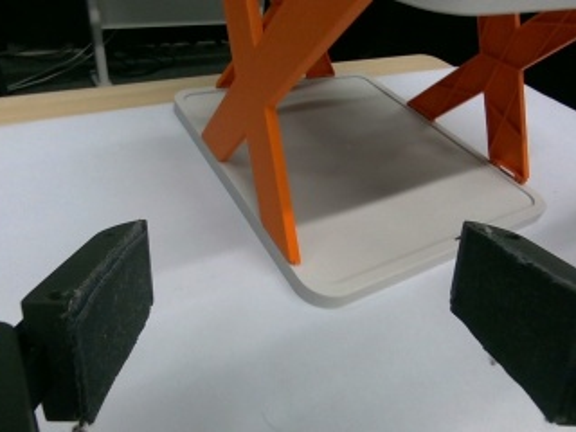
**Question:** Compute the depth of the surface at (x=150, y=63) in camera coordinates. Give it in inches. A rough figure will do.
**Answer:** Roughly 75in.

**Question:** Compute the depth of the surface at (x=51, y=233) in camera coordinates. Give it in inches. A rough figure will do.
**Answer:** Roughly 9in.

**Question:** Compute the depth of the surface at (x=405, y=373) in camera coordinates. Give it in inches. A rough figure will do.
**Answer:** Roughly 8in.

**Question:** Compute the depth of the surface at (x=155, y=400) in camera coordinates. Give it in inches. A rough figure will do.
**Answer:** Roughly 7in.

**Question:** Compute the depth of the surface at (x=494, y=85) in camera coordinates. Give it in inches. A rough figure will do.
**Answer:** Roughly 13in.

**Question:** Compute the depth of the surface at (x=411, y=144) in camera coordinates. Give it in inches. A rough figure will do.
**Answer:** Roughly 14in.

